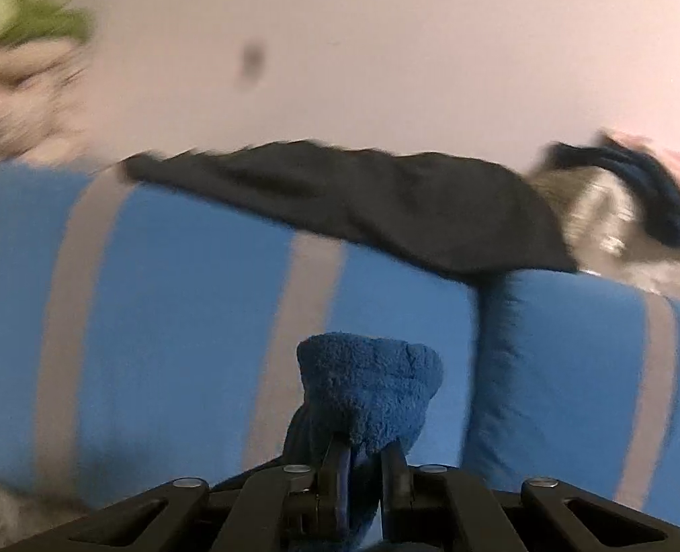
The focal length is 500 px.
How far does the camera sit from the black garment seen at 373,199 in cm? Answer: The black garment seen at 373,199 lies at roughly 48.1 cm from the camera.
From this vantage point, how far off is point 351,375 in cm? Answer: Point 351,375 has a depth from the camera of 12.3 cm.
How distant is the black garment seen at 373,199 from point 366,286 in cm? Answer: The direct distance between point 366,286 and the black garment seen at 373,199 works out to 9.4 cm.
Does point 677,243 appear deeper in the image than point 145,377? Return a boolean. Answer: True
